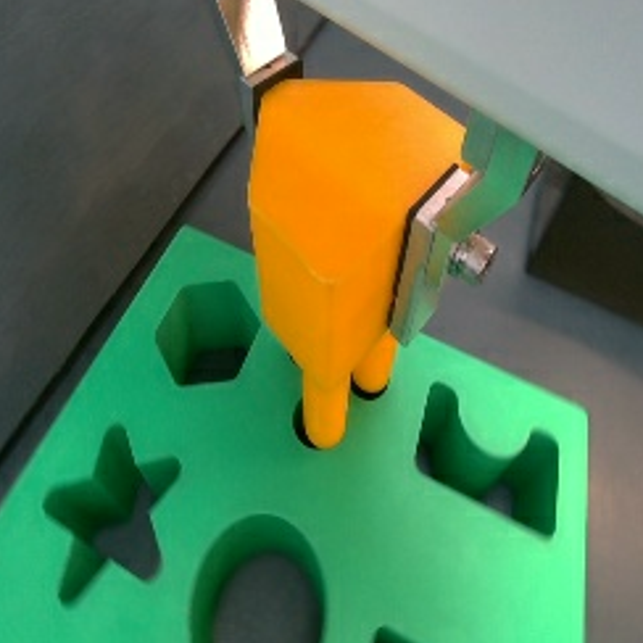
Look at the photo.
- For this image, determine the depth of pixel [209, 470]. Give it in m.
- 0.178m
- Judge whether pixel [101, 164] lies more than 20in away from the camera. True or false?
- false
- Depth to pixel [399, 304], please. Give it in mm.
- 127mm
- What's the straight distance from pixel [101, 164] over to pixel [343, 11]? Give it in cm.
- 23.2cm
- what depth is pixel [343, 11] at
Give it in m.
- 0.083m
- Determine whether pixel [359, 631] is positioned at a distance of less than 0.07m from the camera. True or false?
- false
